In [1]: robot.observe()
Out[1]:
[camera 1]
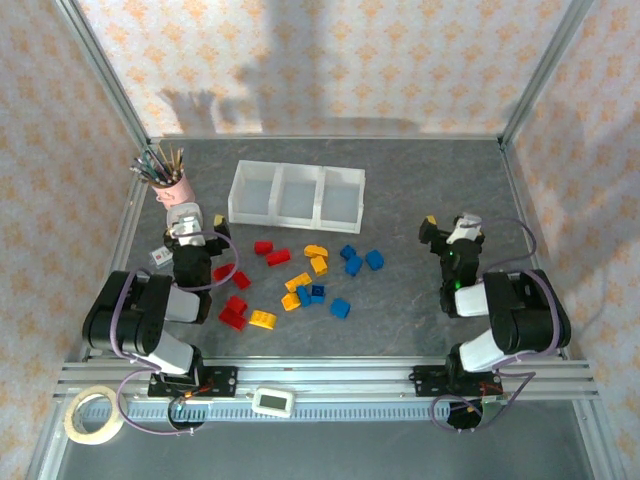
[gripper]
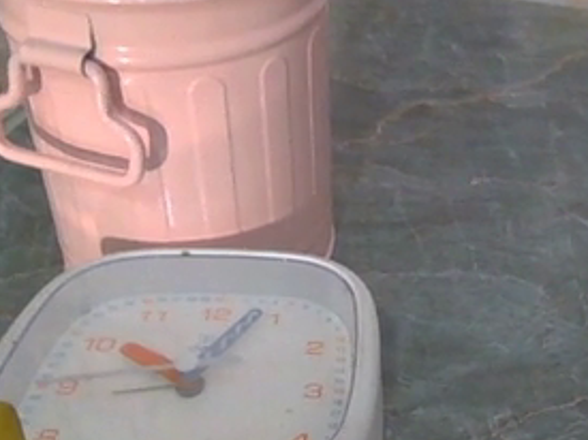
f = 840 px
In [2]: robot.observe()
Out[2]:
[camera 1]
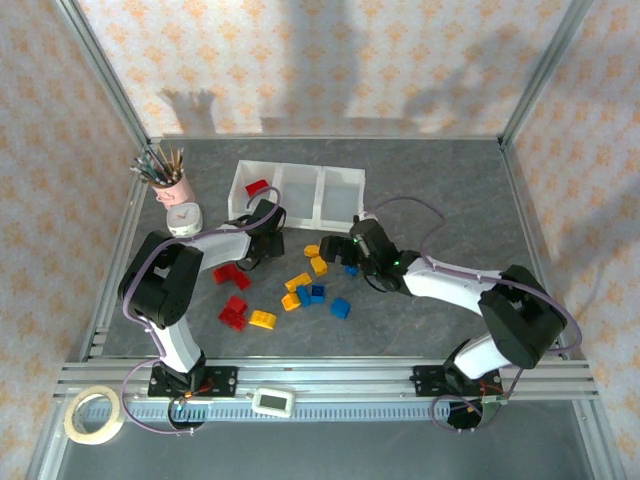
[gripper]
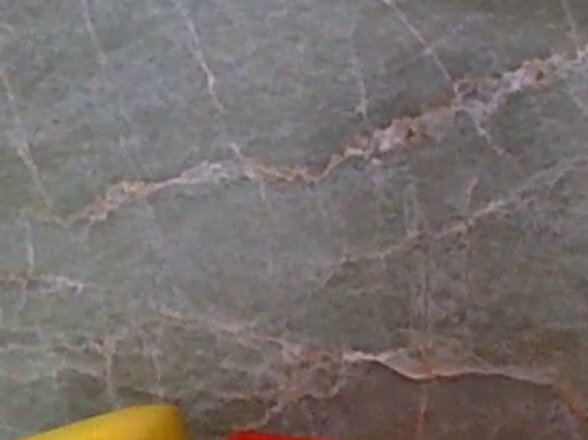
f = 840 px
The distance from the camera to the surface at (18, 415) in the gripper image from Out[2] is 4 in.
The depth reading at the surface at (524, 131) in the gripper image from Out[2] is 4 in.
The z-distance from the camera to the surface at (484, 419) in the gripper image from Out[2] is 4 in.
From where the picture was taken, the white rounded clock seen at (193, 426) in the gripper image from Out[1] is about 8 in away.
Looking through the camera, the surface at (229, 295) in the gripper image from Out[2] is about 4 in away.
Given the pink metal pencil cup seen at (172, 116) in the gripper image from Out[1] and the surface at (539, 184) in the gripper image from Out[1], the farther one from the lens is the surface at (539, 184) in the gripper image from Out[1].
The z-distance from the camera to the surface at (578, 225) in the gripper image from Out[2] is 4 in.
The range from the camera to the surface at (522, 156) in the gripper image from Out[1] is 13 in.
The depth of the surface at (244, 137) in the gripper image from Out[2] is 4 in.
